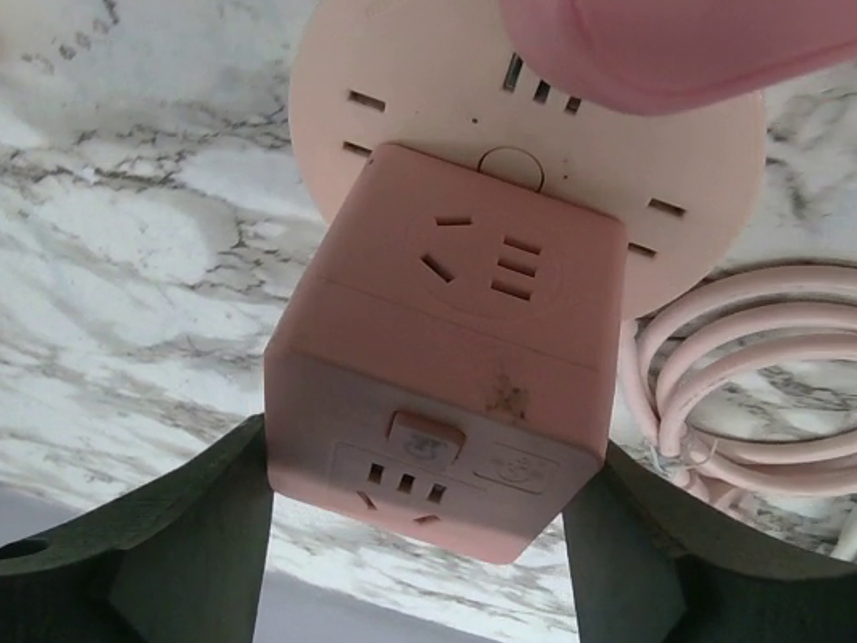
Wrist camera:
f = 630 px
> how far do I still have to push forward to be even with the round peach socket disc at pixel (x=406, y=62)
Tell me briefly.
4.0 cm or so.
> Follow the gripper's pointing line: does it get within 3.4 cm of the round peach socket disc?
no
